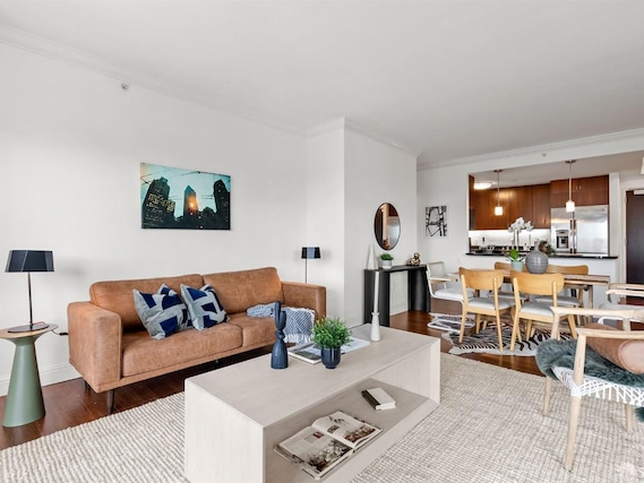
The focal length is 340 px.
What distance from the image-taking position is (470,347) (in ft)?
11.8

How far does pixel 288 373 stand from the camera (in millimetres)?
1817

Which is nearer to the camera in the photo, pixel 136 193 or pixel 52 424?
pixel 52 424

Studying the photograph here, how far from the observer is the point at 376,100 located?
3.84 m

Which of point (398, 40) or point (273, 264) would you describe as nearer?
point (398, 40)

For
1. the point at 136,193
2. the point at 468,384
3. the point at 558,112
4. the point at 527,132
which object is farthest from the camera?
the point at 527,132

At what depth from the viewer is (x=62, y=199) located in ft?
9.55

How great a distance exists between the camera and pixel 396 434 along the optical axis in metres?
1.93

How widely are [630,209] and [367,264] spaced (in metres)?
6.03

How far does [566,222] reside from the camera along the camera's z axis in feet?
22.4

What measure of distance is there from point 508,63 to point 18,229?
429 cm

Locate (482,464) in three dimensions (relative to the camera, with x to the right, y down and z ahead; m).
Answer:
(0.83, 1.15, 1.73)

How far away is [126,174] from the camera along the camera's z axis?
326 cm

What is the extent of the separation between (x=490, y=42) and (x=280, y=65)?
1769mm

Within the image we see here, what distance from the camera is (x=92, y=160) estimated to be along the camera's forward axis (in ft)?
10.0

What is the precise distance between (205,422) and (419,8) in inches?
110

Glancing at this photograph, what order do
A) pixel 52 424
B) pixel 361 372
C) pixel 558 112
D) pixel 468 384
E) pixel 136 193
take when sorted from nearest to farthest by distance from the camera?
pixel 361 372 < pixel 52 424 < pixel 468 384 < pixel 136 193 < pixel 558 112

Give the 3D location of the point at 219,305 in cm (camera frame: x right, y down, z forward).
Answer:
(-95, 60, 320)

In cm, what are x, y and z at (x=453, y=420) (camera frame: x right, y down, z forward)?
(84, 114, 215)

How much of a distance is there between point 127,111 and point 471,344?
4215 mm

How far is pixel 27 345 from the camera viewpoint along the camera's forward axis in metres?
2.29

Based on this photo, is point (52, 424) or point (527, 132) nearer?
point (52, 424)

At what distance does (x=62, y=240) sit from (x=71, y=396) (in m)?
1.24
